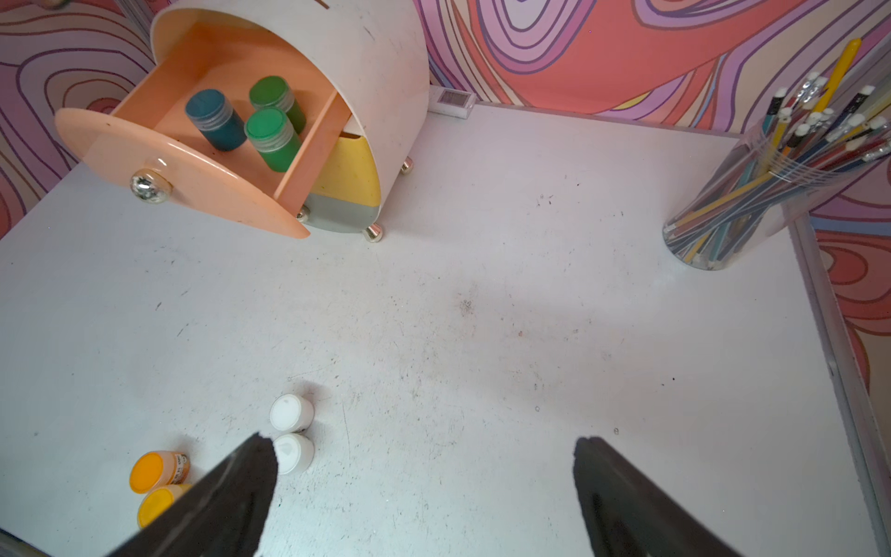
Input: Give the along-axis distance from the fingertip plane to the green paint can located at (x=270, y=132). Report lengths in meters.
Output: 0.20
Input: how much do we shift the wrist sideways to center the fingers on the green paint can located at (x=270, y=132)
Report lengths in meters. Count right as positive.
Output: -0.13
Input: Along the gripper frame's vertical axis, how far is the green paint can located at (x=270, y=132) from where the gripper points (meters)? Count up as positive.
Output: 0.07
